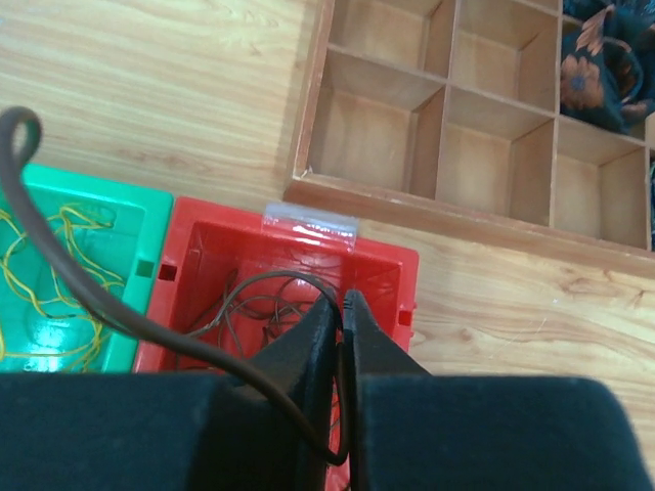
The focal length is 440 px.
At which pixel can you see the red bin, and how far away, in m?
[381, 268], 0.225 m

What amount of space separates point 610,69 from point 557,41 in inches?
1.97

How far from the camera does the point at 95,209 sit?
208 mm

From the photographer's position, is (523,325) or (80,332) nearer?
(80,332)

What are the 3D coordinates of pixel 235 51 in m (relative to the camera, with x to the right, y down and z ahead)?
(-0.062, -0.132, 0.303)

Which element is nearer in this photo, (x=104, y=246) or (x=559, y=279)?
(x=104, y=246)

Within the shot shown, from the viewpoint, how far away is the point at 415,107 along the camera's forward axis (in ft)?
1.032

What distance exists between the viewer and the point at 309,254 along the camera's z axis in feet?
0.729

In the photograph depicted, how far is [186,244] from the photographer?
0.647 ft

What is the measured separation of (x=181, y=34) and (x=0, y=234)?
163 millimetres

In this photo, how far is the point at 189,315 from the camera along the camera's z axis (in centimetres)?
24.6

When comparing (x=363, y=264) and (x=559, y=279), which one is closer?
(x=363, y=264)

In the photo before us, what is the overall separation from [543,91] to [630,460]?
338mm

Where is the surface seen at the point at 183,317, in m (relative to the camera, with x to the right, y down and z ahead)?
(-0.071, 0.036, 0.226)

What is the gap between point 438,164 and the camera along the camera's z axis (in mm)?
270

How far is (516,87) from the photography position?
13.52 inches

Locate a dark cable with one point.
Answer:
(83,285)

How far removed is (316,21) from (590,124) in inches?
8.05

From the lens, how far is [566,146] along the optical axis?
0.331m
